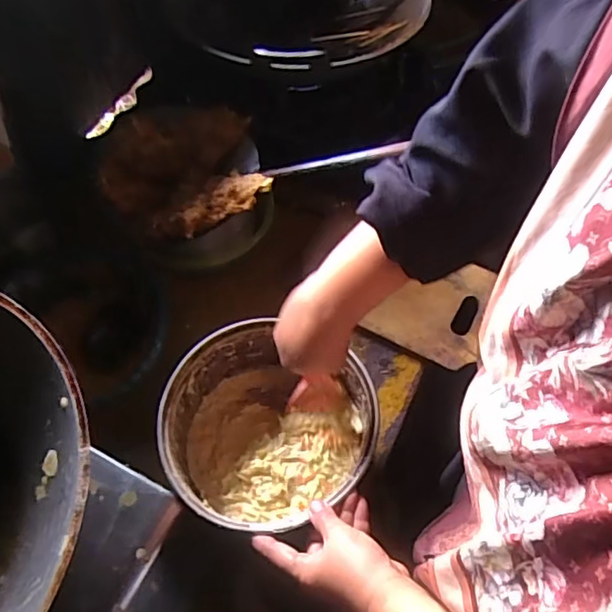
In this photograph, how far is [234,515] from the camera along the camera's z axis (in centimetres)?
56.1

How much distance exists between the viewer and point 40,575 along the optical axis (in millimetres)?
379

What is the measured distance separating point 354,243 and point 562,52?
18.6cm

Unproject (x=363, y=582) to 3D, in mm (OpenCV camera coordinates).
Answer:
(43, 204, 414)

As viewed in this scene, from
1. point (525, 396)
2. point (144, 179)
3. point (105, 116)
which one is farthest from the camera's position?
point (105, 116)

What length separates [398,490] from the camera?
86.4cm

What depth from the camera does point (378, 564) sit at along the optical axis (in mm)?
423

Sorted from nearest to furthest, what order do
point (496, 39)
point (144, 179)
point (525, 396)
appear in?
point (525, 396) < point (496, 39) < point (144, 179)

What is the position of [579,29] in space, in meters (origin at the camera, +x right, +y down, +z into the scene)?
(0.149, -0.151, 0.307)

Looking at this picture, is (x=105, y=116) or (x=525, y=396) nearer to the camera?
(x=525, y=396)

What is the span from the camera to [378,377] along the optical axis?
2.229 feet

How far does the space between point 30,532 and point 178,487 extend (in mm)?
123

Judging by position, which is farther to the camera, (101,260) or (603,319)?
(101,260)

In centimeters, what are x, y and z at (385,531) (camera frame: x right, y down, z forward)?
(12.0, 34.1, 84.9)

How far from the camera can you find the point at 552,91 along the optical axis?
333 millimetres

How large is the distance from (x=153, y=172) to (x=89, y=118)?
30.4cm

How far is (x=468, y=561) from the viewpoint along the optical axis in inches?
13.36

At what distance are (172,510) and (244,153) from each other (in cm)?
44.1

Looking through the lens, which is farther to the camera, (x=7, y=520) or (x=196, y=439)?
(x=196, y=439)

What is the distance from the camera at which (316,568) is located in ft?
1.449

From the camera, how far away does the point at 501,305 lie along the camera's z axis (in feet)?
1.205

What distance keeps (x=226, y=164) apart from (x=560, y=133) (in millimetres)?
487

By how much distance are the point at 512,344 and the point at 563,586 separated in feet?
0.458
